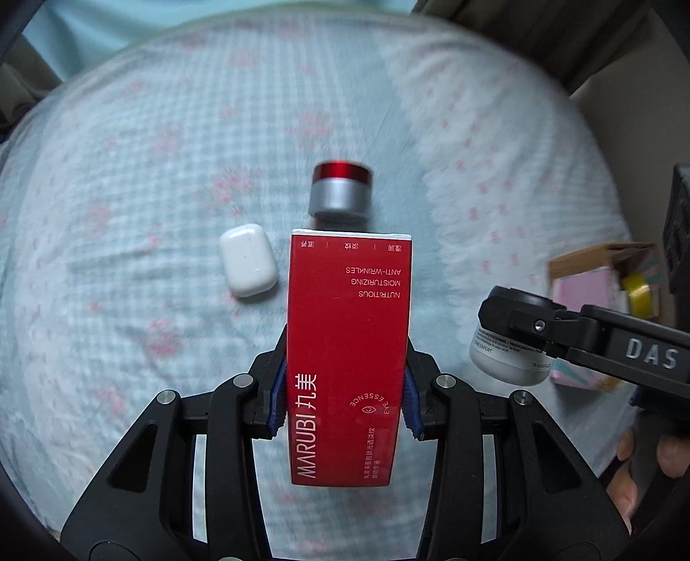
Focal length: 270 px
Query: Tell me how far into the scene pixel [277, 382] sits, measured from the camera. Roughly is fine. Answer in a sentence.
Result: The camera is separated from pixel [277, 382] by 8cm.
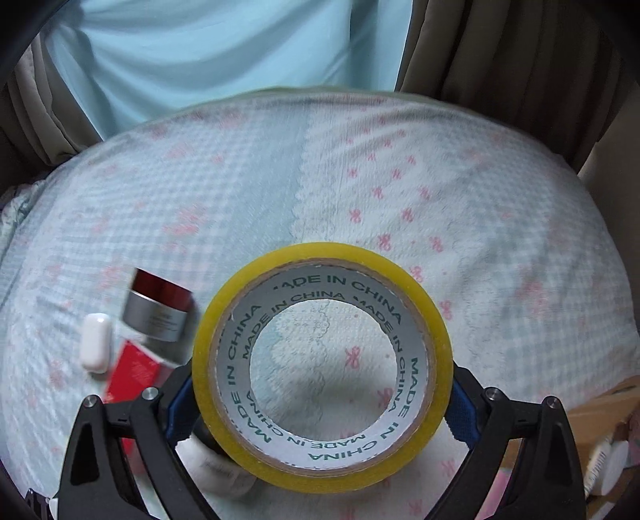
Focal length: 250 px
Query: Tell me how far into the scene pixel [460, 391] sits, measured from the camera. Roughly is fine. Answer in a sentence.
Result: The camera is separated from pixel [460, 391] by 7cm.
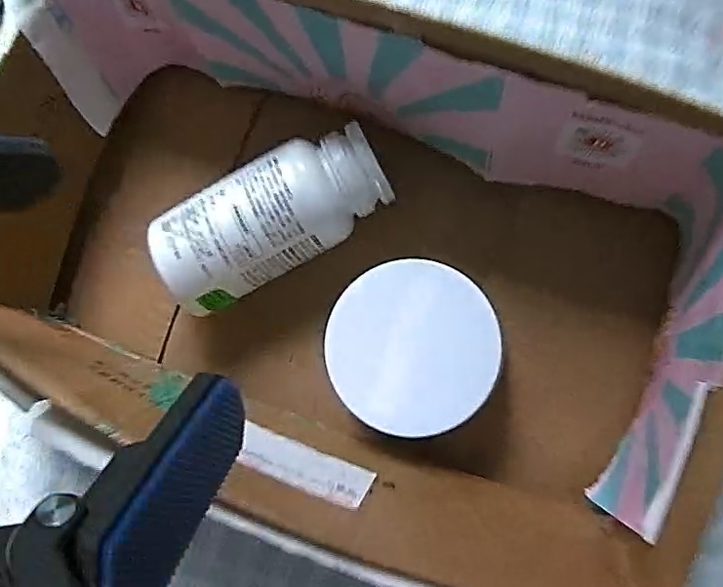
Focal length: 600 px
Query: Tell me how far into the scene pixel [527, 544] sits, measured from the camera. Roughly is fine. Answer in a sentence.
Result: The camera is separated from pixel [527, 544] by 19cm.
